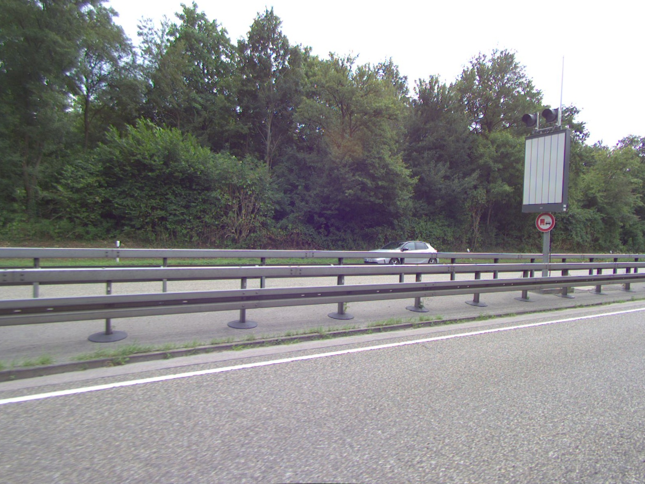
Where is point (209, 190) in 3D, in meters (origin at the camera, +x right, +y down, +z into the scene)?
(-6.51, -2.85, 22.97)

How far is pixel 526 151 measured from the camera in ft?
42.1

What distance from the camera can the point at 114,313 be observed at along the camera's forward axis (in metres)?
5.33

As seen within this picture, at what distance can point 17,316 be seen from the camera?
15.8ft

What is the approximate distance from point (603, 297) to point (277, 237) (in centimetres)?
1807

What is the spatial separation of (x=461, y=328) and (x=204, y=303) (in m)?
4.47

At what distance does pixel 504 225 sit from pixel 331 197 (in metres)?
21.2

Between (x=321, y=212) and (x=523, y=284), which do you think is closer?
(x=523, y=284)

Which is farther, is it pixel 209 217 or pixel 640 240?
pixel 640 240

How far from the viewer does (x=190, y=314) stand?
6.92 meters

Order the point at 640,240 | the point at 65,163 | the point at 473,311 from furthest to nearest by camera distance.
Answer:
1. the point at 640,240
2. the point at 65,163
3. the point at 473,311

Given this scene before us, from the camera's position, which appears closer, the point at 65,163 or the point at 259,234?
the point at 65,163

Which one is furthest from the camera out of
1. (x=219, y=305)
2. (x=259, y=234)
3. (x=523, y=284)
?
(x=259, y=234)

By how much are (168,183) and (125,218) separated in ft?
9.54

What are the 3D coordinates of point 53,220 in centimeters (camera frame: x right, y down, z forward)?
(-1403, -105, 2064)

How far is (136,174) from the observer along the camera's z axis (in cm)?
2210

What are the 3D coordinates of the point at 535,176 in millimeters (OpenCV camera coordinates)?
(6719, -1972, 12540)

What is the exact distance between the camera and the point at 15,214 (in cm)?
1971

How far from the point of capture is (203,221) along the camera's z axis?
2374 cm

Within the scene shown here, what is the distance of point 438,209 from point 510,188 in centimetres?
677

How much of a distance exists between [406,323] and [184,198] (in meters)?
18.3

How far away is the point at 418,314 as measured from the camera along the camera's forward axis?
7.74 metres

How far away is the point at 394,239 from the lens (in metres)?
30.7
